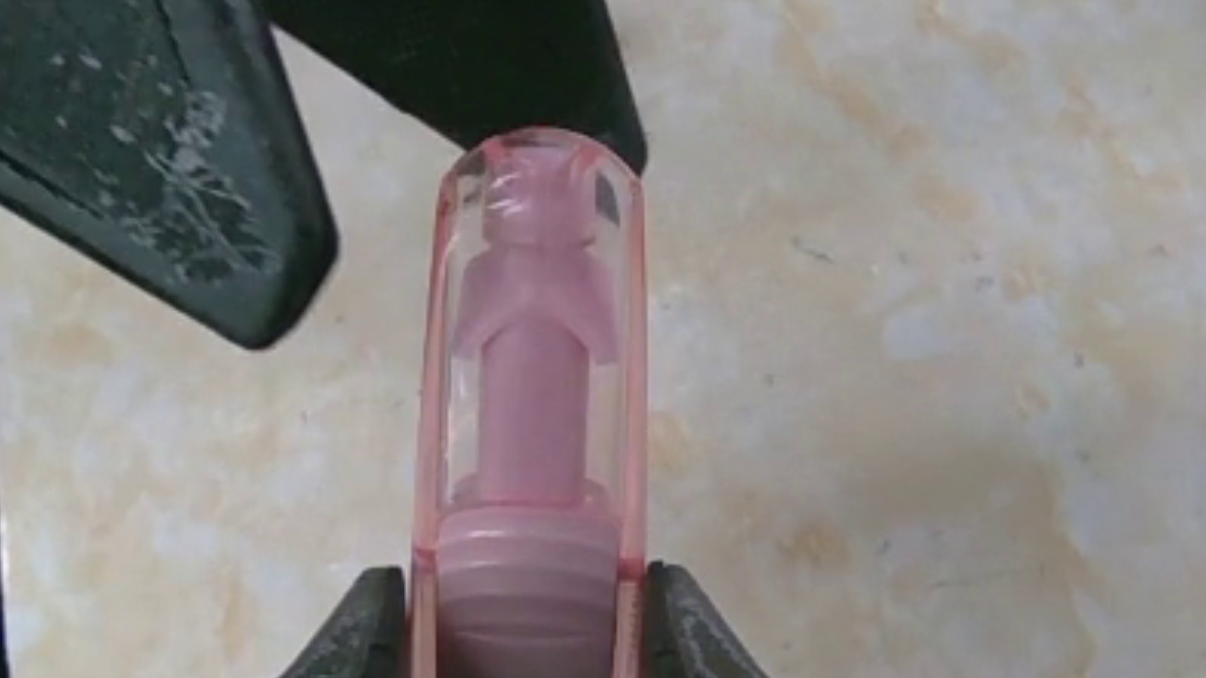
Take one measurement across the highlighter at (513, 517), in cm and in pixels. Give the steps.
Actual span ≈ 2.4 cm
Endpoints: (414, 514), (641, 522)
Span in pixels = √((641 − 414)² + (522 − 514)²) = 227 px
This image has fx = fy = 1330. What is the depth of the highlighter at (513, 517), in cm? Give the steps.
Depth = focal length × actual span / span in pixels = 1330 × 2.4 / 227 = 14.1 cm
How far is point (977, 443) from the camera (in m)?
0.30
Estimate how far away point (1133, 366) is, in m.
0.29
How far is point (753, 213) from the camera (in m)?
0.33
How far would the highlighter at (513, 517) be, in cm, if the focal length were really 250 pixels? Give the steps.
Depth = focal length × actual span / span in pixels = 250 × 2.4 / 227 = 2.6 cm
